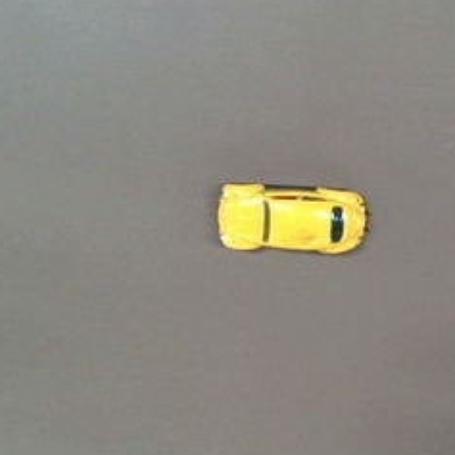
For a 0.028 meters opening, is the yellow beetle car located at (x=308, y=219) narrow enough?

No.

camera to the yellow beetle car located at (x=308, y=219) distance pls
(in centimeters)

Around 52.2 centimeters.

